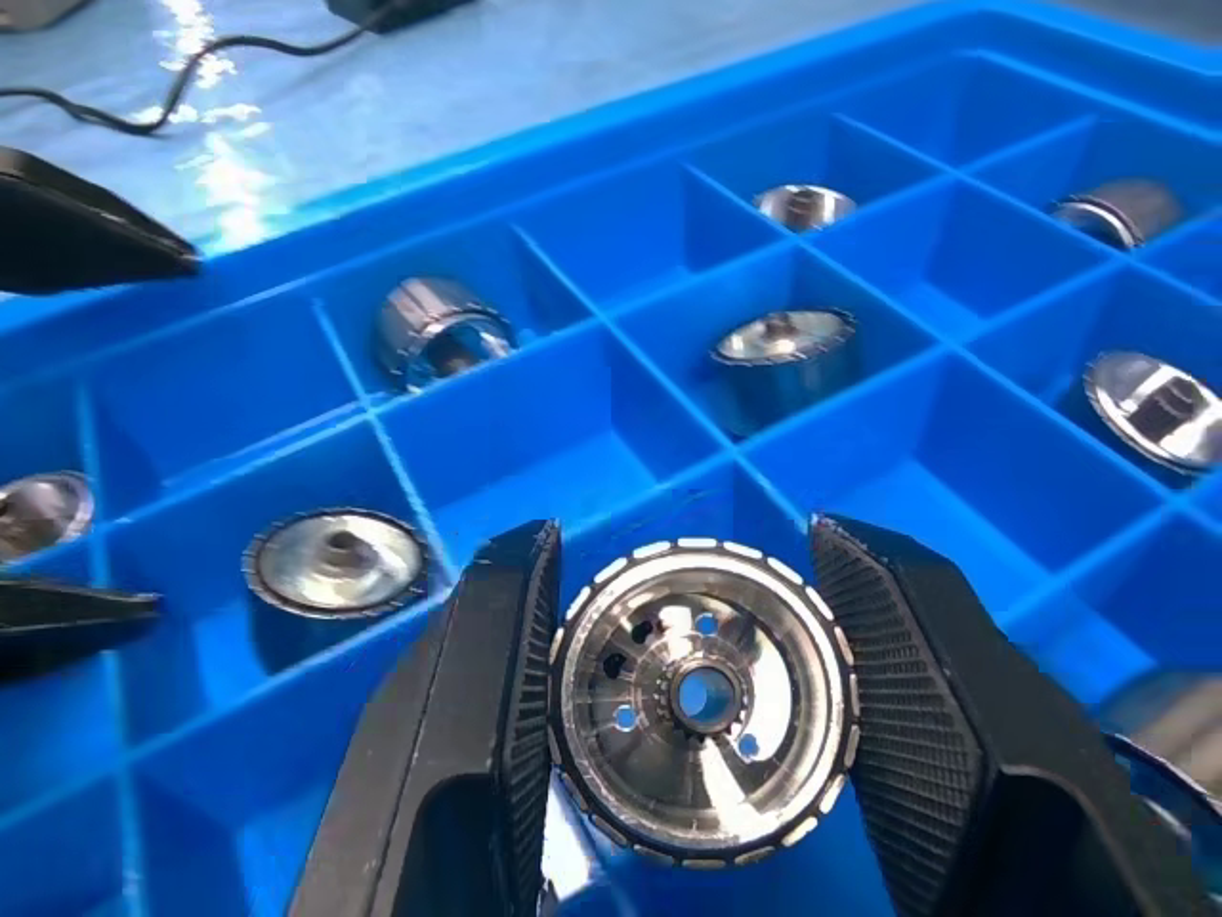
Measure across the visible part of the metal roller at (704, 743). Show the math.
Physical span ≈ 3.4 cm
Edges: (704, 539), (704, 866)
Apparent span = 866 - 539 = 327 px
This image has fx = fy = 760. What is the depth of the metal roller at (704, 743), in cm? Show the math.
Distance = focal length · physical span / apparent span = 760 · 3.4 / 327 = 7.9 cm
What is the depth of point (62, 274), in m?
0.14
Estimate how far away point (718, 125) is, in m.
0.22
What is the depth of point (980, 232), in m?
0.20
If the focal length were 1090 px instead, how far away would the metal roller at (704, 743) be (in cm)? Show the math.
Distance = focal length · physical span / apparent span = 1090 · 3.4 / 327 = 11.3 cm
